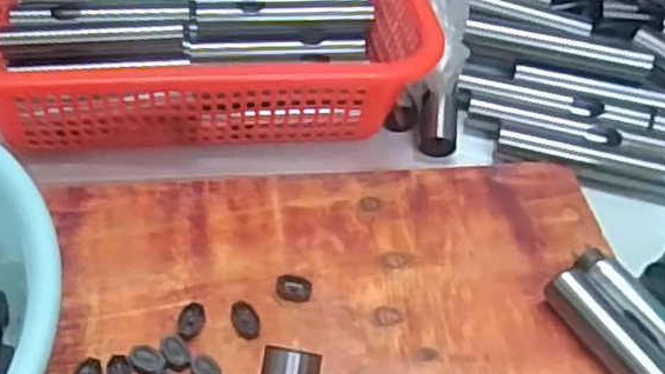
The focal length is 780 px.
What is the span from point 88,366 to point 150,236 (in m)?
0.10

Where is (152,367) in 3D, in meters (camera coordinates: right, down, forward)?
(-0.100, 0.101, 0.424)

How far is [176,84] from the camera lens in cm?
50.7

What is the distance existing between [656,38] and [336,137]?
0.868 ft

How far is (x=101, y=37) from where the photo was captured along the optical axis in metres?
0.59

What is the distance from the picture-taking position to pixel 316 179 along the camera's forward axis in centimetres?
54.2

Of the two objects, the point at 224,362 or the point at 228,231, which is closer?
the point at 224,362

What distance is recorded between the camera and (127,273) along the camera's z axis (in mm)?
473

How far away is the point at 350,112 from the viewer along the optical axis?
0.55m

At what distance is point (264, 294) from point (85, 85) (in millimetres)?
182

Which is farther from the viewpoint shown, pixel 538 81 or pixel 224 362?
pixel 538 81

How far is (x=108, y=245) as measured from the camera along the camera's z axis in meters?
0.49

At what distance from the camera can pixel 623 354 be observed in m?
0.46

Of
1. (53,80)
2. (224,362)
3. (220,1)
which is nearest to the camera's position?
(224,362)

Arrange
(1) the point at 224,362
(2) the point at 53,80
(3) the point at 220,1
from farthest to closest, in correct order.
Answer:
(3) the point at 220,1 → (2) the point at 53,80 → (1) the point at 224,362

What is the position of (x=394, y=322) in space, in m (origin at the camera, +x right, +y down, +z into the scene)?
(0.035, 0.080, 0.471)

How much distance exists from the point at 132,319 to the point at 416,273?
17.8cm

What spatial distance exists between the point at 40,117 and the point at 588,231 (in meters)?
0.37

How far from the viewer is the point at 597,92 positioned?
0.62m

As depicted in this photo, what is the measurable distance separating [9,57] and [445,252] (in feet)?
1.14

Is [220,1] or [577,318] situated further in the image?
[220,1]

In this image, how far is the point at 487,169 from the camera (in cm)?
56.7

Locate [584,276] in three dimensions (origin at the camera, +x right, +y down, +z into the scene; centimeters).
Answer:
(14.6, 5.3, 48.2)
